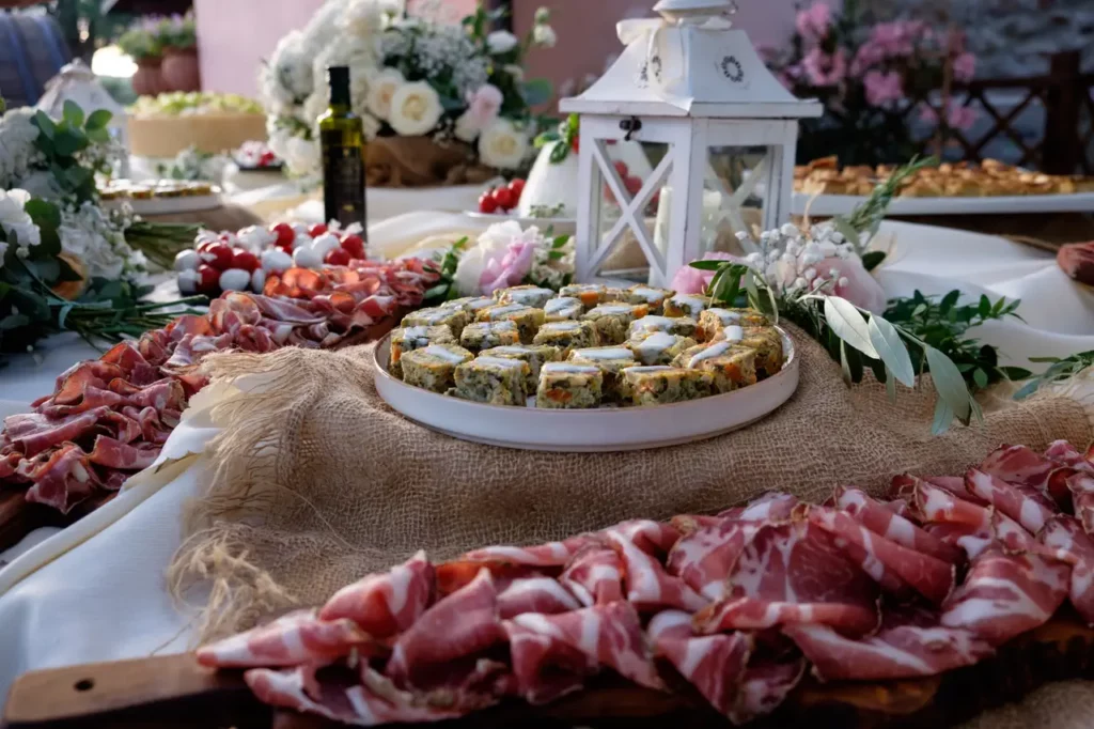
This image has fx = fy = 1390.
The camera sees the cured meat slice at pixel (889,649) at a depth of 83.3 centimeters.
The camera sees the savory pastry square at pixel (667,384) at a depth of 99.5 centimeters.
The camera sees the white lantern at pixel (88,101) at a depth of 206.4 centimeters.
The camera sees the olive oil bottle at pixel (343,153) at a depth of 171.6 centimeters.
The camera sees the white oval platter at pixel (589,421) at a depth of 97.3 centimeters.
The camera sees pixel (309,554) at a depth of 96.7 centimeters.
